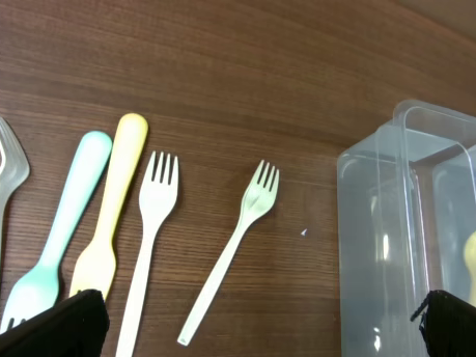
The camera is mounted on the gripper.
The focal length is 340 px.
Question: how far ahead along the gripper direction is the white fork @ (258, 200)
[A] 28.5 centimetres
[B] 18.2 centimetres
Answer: [B]

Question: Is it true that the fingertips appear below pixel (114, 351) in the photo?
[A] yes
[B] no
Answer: [B]

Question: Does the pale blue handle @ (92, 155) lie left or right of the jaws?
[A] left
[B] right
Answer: [A]

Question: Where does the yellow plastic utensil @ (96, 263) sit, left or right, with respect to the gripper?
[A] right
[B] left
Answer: [B]

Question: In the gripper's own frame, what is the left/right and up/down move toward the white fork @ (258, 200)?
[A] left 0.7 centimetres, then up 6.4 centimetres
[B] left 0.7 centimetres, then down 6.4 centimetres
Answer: [B]

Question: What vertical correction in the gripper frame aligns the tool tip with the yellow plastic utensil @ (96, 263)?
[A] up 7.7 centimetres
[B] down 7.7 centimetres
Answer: [B]

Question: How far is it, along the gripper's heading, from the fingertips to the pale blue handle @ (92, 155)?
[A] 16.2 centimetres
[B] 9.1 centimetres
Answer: [A]

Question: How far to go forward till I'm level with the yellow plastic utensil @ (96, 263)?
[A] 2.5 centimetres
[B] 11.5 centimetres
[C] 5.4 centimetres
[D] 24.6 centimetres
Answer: [B]

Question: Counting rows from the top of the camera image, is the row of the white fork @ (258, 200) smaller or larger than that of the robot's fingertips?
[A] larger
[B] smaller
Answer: [B]

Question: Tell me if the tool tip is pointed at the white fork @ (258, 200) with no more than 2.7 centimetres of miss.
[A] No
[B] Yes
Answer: [A]

